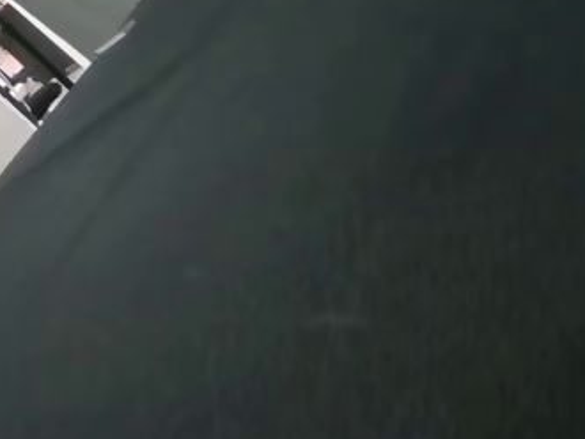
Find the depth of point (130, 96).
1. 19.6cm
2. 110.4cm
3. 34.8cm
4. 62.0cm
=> 4. 62.0cm
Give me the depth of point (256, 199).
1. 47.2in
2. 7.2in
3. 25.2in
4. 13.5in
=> 4. 13.5in
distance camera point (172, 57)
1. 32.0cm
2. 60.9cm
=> 2. 60.9cm
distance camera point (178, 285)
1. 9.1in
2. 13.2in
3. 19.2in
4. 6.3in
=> 2. 13.2in
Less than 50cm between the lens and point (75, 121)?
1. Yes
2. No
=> 2. No
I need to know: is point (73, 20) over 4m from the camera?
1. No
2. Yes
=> 1. No
